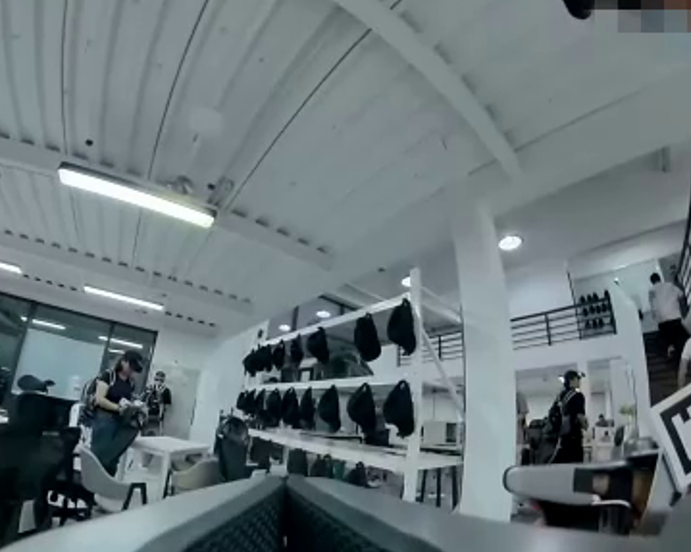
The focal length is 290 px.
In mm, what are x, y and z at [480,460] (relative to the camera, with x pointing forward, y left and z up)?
(1327, -762, -929)

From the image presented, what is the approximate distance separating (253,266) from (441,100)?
257.6 centimetres

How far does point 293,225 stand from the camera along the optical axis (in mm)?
2718

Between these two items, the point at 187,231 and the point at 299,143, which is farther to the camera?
the point at 187,231

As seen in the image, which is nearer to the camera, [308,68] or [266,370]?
[308,68]

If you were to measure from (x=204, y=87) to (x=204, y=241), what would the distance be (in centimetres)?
173.5

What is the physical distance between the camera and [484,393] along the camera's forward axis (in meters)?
1.498

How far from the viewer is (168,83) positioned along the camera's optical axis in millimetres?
1422

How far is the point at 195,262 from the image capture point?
3.257m

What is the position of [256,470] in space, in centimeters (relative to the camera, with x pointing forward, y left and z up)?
(185.7, 64.4, -151.4)

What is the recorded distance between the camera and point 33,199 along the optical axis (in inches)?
75.04

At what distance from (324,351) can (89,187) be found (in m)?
2.017

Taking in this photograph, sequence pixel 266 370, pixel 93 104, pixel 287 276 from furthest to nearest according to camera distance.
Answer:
pixel 287 276 → pixel 266 370 → pixel 93 104

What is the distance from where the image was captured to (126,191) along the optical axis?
1.647 m

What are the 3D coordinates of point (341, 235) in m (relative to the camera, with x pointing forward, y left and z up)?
(2.868, 0.033, 0.391)

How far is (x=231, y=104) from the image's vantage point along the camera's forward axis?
1.625 m

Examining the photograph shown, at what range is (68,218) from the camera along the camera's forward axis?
226.6cm

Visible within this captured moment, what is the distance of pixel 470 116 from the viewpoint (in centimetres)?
152.3

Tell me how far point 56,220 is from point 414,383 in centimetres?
375.5

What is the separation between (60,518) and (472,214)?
378.5cm

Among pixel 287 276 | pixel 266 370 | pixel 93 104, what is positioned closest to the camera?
pixel 93 104

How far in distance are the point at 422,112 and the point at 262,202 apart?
4.597 ft

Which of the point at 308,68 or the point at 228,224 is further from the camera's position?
the point at 228,224
